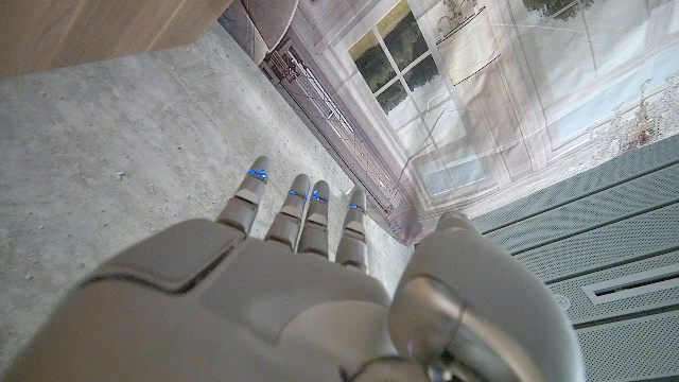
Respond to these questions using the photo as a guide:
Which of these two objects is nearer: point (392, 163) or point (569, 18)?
point (569, 18)

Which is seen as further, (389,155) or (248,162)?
(389,155)

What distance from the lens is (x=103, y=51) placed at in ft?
1.153

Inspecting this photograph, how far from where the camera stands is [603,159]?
666 millimetres

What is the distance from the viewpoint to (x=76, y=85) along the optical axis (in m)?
0.327

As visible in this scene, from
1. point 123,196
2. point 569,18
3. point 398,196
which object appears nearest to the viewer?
point 123,196

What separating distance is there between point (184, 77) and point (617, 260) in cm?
175.2

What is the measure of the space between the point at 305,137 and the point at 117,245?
2.148 feet

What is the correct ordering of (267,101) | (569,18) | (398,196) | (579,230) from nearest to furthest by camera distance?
(569,18), (267,101), (398,196), (579,230)

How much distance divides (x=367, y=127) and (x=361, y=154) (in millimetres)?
82

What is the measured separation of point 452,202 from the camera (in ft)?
2.588

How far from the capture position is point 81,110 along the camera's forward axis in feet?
1.049

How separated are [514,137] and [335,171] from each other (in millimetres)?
618

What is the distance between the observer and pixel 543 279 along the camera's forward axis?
3.887ft

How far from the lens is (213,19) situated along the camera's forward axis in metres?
0.529

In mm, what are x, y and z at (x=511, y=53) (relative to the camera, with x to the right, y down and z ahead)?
(388, -311, 544)

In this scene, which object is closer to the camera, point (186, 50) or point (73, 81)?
point (73, 81)

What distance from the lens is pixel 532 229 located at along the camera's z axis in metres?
1.361

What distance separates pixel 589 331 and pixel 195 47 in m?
1.682

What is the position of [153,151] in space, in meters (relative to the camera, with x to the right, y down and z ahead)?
(-0.308, -0.072, 0.382)

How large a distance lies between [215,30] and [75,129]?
49.3cm

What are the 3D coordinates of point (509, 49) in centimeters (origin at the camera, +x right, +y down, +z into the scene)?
(38.2, -31.8, 54.2)

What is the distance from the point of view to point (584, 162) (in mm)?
668
